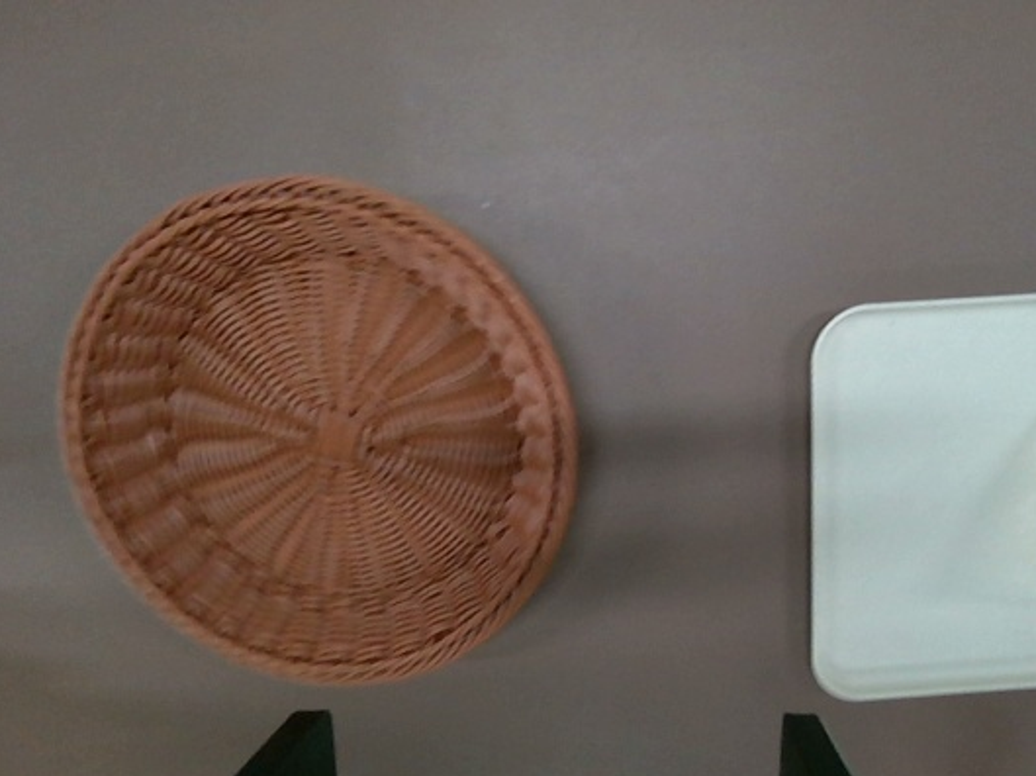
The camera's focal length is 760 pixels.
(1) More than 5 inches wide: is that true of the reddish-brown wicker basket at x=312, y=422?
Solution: Yes.
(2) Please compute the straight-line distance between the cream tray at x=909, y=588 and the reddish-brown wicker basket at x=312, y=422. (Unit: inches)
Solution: Approx. 16 inches.
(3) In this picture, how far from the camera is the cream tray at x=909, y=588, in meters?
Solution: Approx. 0.51 meters.
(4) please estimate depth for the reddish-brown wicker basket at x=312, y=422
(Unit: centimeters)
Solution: Approx. 47 centimeters.
